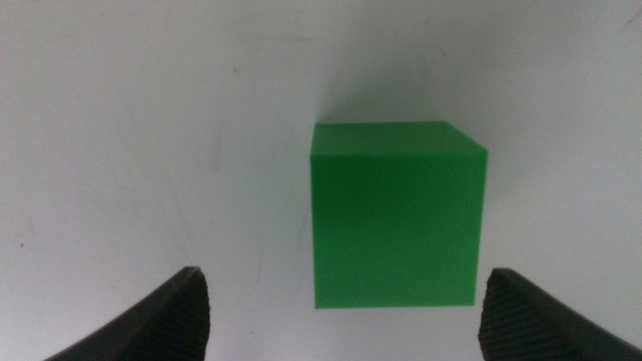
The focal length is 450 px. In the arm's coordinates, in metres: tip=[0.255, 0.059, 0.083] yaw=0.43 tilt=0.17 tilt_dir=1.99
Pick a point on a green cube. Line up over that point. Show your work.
Green cube: pixel (395, 215)
Spot straight below the gripper: (339, 277)
Offset right in the picture ≈ 0.016 m
Offset up in the picture ≈ 0.020 m
Picture right, in the arm's axes = (cos(yaw), sin(yaw)) = (cos(0.43), sin(0.43)) = (0.909, 0.417)
Picture up, in the arm's axes = (-sin(yaw), cos(yaw)) = (-0.417, 0.909)
Move = offset right × picture right + offset up × picture up = 0.016 × (0.909, 0.417) + 0.020 × (-0.417, 0.909) = (0.006, 0.025) m
Target = tip + move = (0.255, 0.059) + (0.006, 0.025) = (0.261, 0.084) m
Distance to move = √(0.006² + 0.025²) = 0.026 m
Lined up before moving (within 0.02 m)? 0.026 ≥ 0.02, so no
